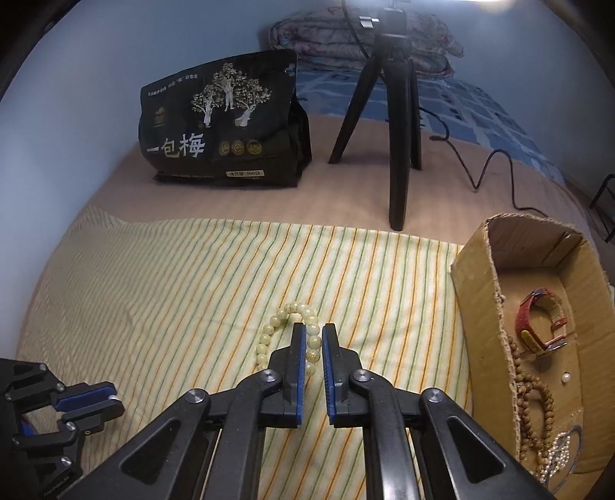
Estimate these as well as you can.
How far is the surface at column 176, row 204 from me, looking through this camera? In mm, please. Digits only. 253
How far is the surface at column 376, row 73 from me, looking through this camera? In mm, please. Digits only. 153
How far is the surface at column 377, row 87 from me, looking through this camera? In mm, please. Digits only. 519
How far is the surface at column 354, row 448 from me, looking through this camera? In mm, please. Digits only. 112
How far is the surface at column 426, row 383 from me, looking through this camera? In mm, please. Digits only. 129
